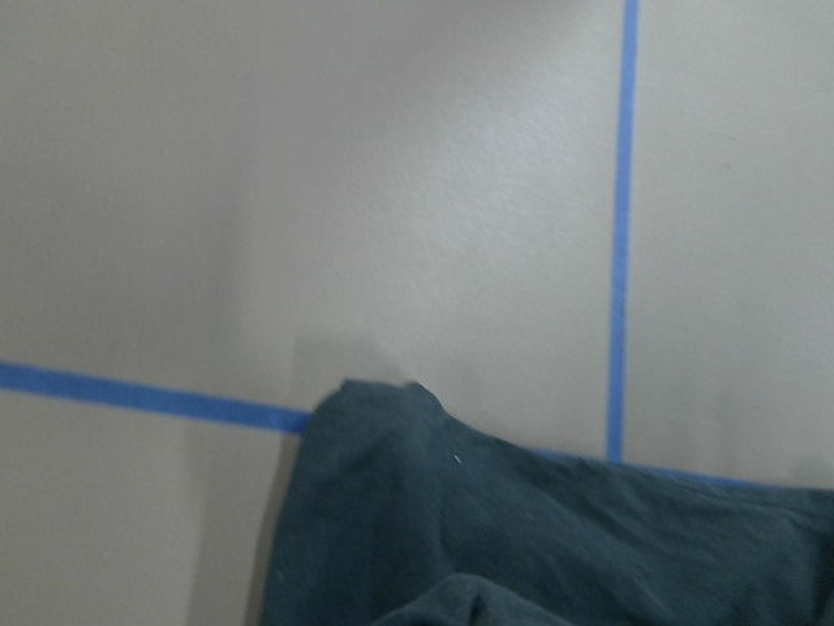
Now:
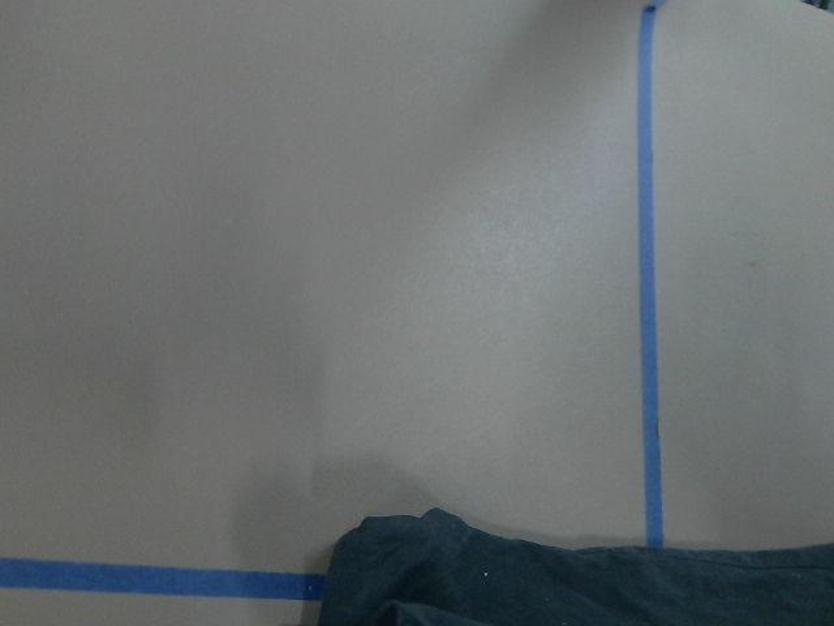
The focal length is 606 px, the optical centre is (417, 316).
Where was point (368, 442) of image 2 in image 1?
[355, 307]
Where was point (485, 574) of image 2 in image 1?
[456, 458]
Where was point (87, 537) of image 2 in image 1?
[57, 345]
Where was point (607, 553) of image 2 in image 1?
[579, 458]
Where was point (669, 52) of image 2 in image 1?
out of view
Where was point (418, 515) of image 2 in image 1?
[396, 384]
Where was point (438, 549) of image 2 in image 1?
[411, 420]
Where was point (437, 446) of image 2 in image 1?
[423, 324]
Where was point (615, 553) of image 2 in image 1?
[587, 460]
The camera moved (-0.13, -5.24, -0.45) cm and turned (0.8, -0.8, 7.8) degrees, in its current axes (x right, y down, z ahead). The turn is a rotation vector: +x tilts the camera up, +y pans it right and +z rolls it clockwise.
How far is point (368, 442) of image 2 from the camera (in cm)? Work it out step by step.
Same point in image 1: (355, 307)
Lens distortion: small
Without the rotation = (355, 307) rotated by (-0.8, 0.8, -7.8) degrees = (363, 323)
Parallax in y = 323 - 442 = -119 px
Pixels from centre = 323 - 316 = 7 px
Depth = (focal length * move down - pixels from centre * move ahead) / parallax = (606 * (-5.24) - 7 * (-0.45)) / (-119) = (-3175.44 - (-3.15)) / (-119) = -3172.29 / (-119) = 26.7 cm
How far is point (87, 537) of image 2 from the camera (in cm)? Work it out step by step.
Same point in image 1: (57, 345)
Lens distortion: small
Without the rotation = (57, 345) rotated by (-0.8, 0.8, -7.8) degrees = (76, 401)
Parallax in y = 401 - 537 = -136 px
Pixels from centre = 401 - 316 = 85 px
Depth = (focal length * move down - pixels from centre * move ahead) / parallax = (606 * (-5.24) - 85 * (-0.45)) / (-136) = (-3175.44 - (-38.25)) / (-136) = -3137.19 / (-136) = 23.1 cm
